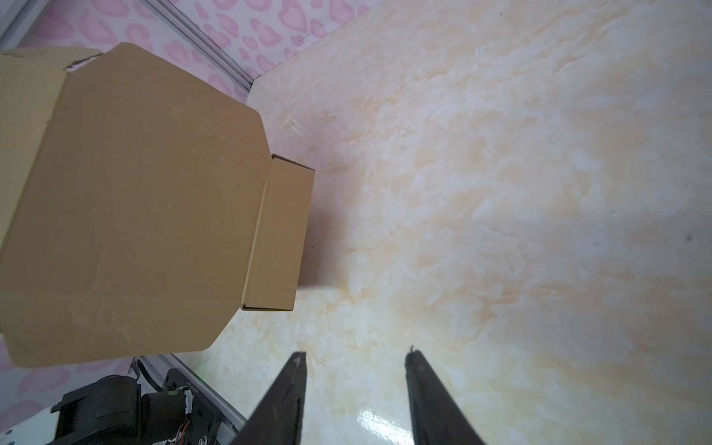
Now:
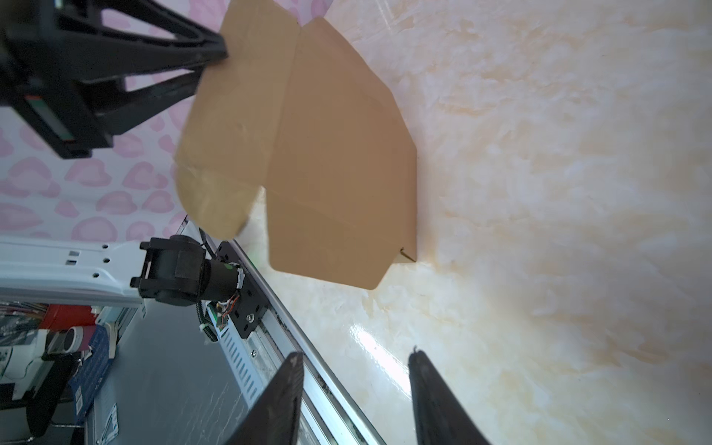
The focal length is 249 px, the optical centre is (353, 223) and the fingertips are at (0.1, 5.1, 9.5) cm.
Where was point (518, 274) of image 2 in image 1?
[409, 276]
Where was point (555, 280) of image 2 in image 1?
[434, 268]
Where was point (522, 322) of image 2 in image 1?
[423, 316]
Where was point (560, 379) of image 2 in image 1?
[465, 352]
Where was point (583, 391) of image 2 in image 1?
[483, 353]
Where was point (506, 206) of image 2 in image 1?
[385, 226]
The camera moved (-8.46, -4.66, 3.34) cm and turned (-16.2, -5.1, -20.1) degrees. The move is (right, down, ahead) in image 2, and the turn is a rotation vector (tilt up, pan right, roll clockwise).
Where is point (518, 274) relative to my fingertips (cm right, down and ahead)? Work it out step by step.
Match in image 1: (409, 276)
Lens distortion: small
With the camera's turn undone = (409, 276) rotated by (16.2, 5.1, 20.1) degrees = (421, 226)
Parallax in x = 421 - 518 = -97 px
Pixels from centre = 421 - 353 = 68 px
Depth = (focal length * move right - pixels from centre * move ahead) / parallax = (249 * (-8.46) - 68 * 3.34) / (-97) = (-2106.54 - 227.12) / (-97) = -2333.66 / (-97) = 24.1 cm
Right of the camera ~ 16.0 cm
Down from the camera ~ 4.6 cm
From the fingertips = (right, down, depth) - fingertips = (16.0, 4.6, 24.1) - (0.1, 5.1, 9.5) = (15.9, -0.5, 14.6) cm
Between the fingers? no
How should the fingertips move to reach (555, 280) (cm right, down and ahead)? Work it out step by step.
Match in image 1: (434, 268)
Lens distortion: small
With the camera's turn undone = (434, 268) rotated by (16.2, 5.1, 20.1) degrees = (448, 228)
Parallax in x = 448 - 555 = -107 px
Pixels from centre = 448 - 353 = 95 px
Depth = (focal length * move right - pixels from centre * move ahead) / parallax = (249 * (-8.46) - 95 * 3.34) / (-107) = (-2106.54 - 317.3) / (-107) = -2423.84 / (-107) = 22.7 cm
Right of the camera ~ 18.5 cm
Down from the camera ~ 4.9 cm
From the fingertips = (right, down, depth) - fingertips = (18.5, 4.9, 22.7) - (0.1, 5.1, 9.5) = (18.4, -0.2, 13.2) cm
Between the fingers? no
